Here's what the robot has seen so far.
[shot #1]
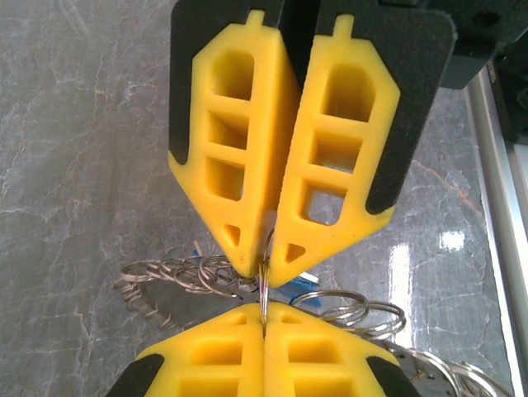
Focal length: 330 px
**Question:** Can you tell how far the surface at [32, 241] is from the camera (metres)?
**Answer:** 0.241

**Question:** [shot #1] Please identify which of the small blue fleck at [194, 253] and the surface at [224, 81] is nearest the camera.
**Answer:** surface at [224, 81]

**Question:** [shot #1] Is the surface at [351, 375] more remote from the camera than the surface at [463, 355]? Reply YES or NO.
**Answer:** NO.

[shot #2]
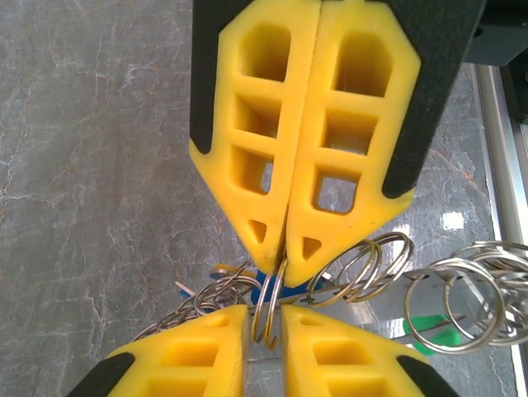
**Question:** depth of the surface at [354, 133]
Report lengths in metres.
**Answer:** 0.074

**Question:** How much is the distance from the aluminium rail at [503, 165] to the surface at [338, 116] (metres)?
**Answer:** 0.285

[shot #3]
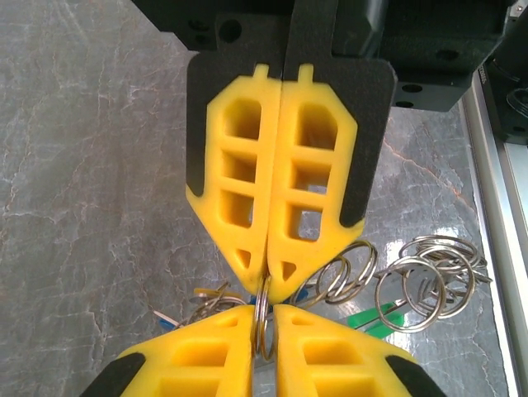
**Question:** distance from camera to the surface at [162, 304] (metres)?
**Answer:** 0.229

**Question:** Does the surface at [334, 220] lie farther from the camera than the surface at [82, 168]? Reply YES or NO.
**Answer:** NO.

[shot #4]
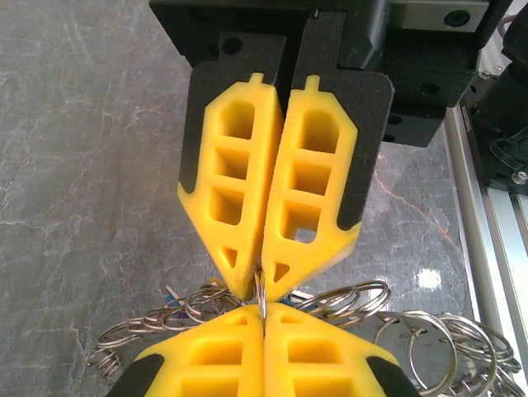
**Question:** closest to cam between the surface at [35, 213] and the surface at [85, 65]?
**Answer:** surface at [35, 213]

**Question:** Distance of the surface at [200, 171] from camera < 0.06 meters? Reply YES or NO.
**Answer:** NO.

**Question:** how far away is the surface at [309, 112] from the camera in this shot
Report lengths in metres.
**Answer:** 0.087

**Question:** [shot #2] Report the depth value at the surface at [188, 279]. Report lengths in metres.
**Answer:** 0.229

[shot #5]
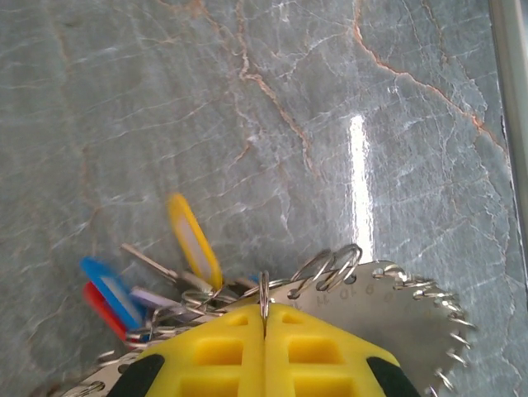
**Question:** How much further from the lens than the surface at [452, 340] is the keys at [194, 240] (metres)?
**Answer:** 0.030

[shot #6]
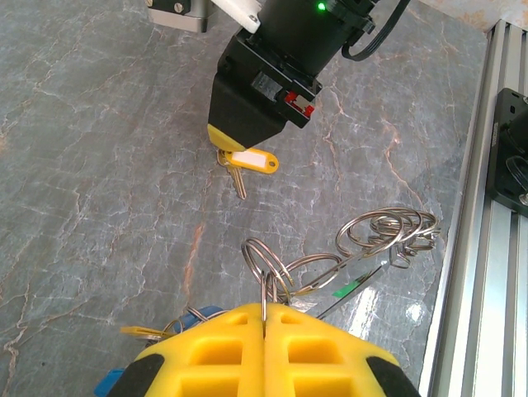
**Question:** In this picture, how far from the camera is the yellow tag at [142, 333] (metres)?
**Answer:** 0.202

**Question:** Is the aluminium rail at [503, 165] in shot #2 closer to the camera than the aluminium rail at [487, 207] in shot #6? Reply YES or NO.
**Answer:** YES.

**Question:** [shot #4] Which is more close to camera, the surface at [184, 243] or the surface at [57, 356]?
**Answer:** surface at [57, 356]

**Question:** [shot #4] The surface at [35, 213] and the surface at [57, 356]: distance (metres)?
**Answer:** 0.118

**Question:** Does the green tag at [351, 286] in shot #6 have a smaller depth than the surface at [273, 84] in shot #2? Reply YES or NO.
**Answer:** NO.

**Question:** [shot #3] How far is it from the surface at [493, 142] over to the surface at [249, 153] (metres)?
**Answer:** 0.325

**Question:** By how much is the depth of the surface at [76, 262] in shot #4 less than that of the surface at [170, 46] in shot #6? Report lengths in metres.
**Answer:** 0.101

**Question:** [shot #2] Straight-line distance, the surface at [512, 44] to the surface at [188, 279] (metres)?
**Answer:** 0.209

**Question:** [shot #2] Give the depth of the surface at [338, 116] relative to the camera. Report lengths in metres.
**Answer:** 0.067

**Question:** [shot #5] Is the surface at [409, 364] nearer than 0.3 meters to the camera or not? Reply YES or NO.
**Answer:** YES.

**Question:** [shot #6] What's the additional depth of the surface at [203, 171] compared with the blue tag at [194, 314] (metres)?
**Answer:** 0.061

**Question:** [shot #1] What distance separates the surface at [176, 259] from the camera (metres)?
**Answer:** 0.234

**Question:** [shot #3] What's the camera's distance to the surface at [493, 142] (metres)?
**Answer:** 0.312

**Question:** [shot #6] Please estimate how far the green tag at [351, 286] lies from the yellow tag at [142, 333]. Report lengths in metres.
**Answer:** 0.152

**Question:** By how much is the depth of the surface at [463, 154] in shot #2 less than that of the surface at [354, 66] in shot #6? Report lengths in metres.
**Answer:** 0.117

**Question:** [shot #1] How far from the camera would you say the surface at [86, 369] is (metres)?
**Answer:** 0.201

